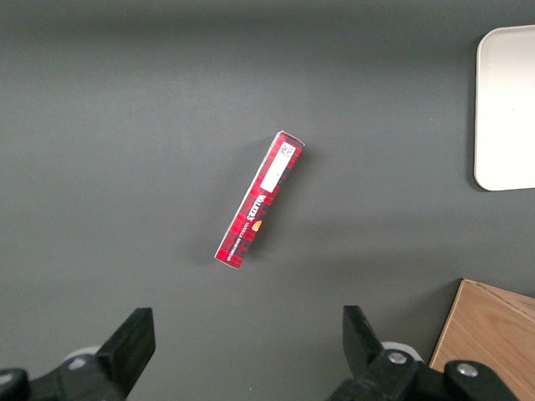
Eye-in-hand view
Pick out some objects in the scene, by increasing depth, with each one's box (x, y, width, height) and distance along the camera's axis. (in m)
- red plaid box: [215, 131, 89, 138]; 0.461 m
- wooden block: [430, 280, 105, 121]; 0.493 m

